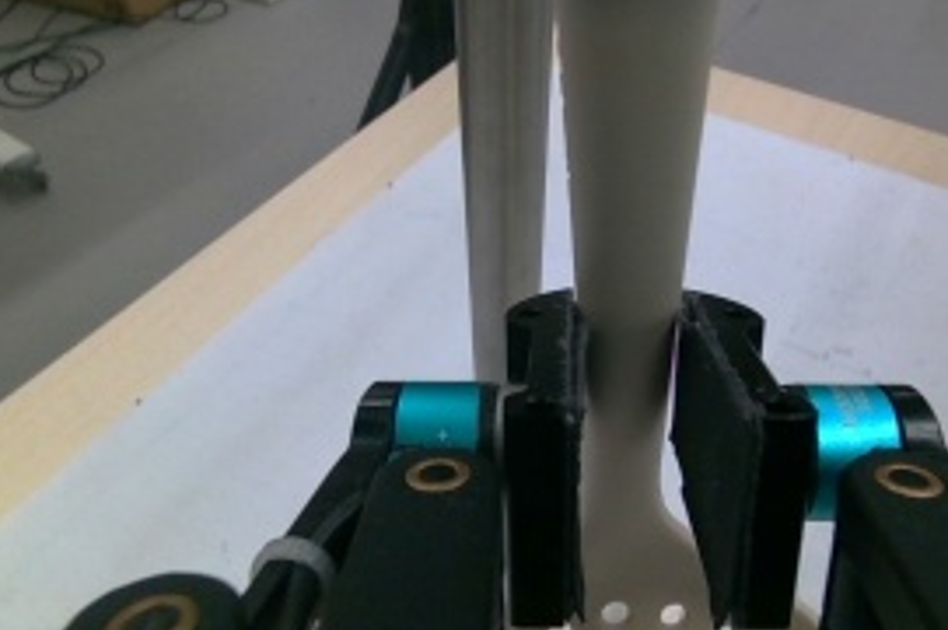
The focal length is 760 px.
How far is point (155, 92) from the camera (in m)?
1.68
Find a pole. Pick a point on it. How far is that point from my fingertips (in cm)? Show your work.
Where the fingertips would meet: at (617, 372), depth: about 11.4 cm
Pole: at (501, 113), depth: about 15.0 cm
Ahead = object depth - fingertip depth = 15.0 - 11.4 = 3.6 cm
Right of the fingertips: about -2.0 cm
Down from the fingertips: about -4.8 cm
Total distance = sqrt(ahead^2 + right^2 + down^2) = sqrt(3.6^2 + (-2.0)^2 + (-4.8)^2) = 6.3 cm
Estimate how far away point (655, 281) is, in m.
0.09
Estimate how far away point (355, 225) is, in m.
0.46
